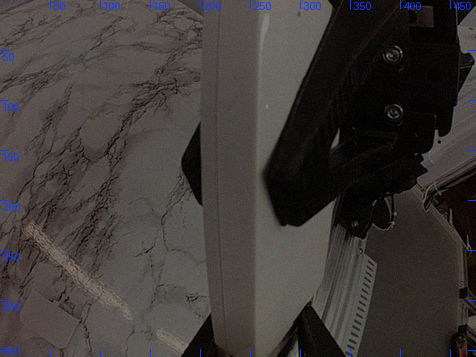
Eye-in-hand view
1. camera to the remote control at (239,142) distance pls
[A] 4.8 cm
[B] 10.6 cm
A
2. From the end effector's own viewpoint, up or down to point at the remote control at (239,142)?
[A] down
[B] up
B
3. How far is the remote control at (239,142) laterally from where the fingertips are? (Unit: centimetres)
0.5 cm left
